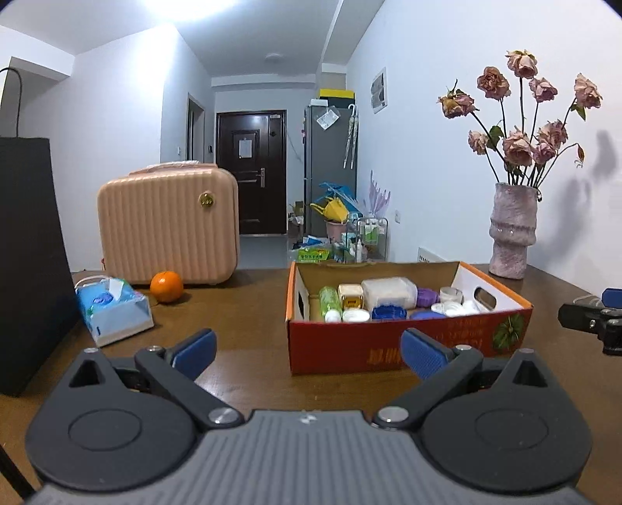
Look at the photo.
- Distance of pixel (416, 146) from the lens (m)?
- 1.597 meters
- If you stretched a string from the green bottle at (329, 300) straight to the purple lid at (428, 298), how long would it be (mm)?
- 175 millimeters
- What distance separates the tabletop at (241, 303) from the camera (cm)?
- 50.1 centimeters
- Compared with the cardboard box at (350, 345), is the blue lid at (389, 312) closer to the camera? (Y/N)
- N
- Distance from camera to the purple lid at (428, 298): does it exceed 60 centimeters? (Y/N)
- N
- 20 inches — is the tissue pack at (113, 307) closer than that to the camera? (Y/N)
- Y
